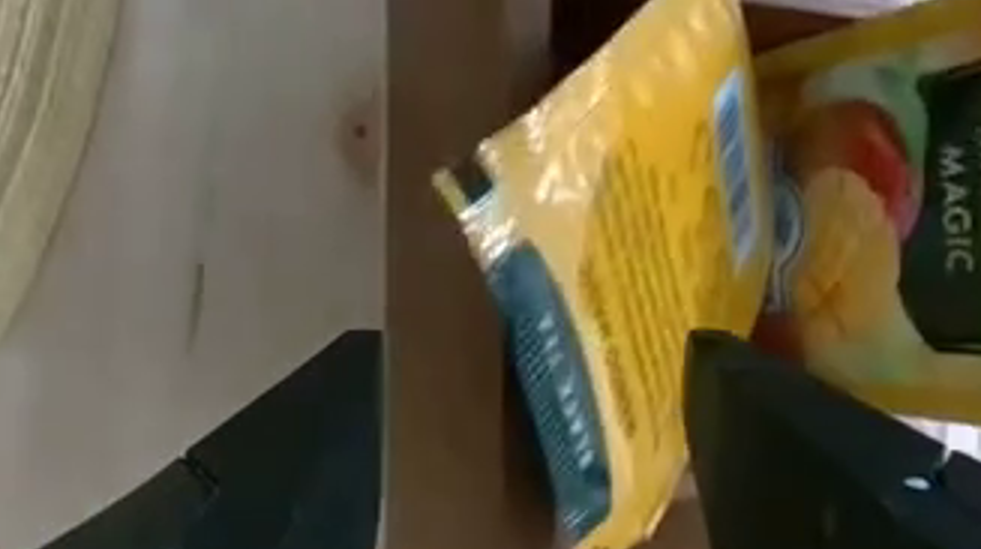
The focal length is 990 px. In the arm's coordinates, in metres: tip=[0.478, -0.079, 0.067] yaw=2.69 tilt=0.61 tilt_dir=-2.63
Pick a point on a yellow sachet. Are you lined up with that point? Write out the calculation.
Yellow sachet: at (619, 268)
Where the gripper would land if it went straight down: (540, 388)
Gap right in the picture ≈ 0.012 m
Gap up in the picture ≈ 0.015 m
Picture right, in the arm's axes = (cos(yaw), sin(yaw)) = (cos(2.69), sin(2.69)) = (-0.900, 0.436)
Picture up, in the arm's axes = (-sin(yaw), cos(yaw)) = (-0.436, -0.900)
Move = gap right * picture right + gap up * picture up = 0.012 * (-0.900, 0.436) + 0.015 * (-0.436, -0.900) = (-0.017, -0.008) m
New position = tip + move = (0.478, -0.079) + (-0.017, -0.008) = (0.461, -0.087) m
Distance to move = sqrt((-0.017)^2 + (-0.008)^2) = 0.019 m
Lined up (within 0.02 m)? 0.019 < 0.02, so yes
